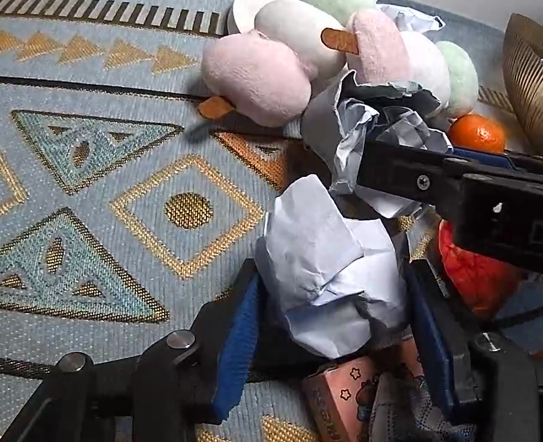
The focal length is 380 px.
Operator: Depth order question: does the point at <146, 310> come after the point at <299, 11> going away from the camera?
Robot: No.
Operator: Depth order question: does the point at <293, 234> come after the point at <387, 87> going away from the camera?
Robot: No.
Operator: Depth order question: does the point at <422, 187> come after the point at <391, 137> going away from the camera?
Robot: No.
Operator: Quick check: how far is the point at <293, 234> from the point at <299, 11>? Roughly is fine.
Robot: Roughly 0.12 m.
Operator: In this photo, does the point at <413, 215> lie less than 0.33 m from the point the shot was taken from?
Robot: Yes.
